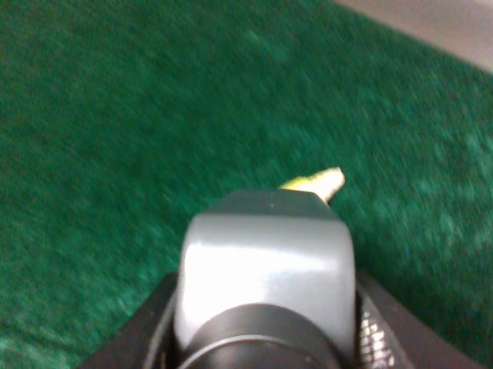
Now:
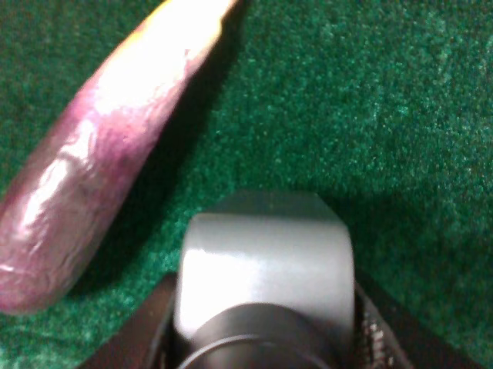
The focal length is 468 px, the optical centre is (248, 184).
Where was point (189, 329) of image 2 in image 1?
moved
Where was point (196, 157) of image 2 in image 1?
hidden
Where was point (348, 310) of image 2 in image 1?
moved
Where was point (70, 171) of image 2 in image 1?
hidden
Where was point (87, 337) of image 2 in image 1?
out of view
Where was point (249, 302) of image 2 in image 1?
moved
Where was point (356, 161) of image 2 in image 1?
hidden
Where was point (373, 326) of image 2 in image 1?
on the gripper
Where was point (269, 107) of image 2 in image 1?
hidden
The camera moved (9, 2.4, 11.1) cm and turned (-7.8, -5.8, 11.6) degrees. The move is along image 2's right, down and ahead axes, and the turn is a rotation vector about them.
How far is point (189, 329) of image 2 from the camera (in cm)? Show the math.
Same point in image 1: it moved, so can't triangulate
Depth by eye: about 9.5 cm
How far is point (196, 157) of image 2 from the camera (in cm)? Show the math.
Same point in image 1: hidden, so can't triangulate
Depth by eye: about 21.9 cm
